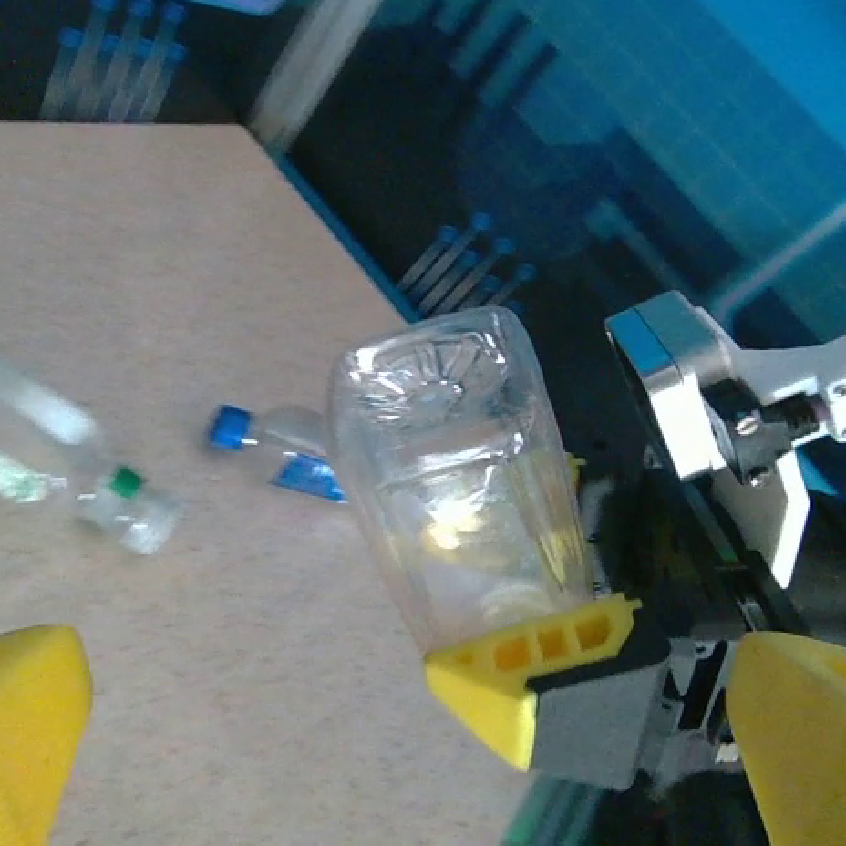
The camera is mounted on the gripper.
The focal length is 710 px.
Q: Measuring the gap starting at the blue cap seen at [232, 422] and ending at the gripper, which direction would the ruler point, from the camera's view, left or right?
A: Right.
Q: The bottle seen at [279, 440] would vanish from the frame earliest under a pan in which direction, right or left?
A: Right.
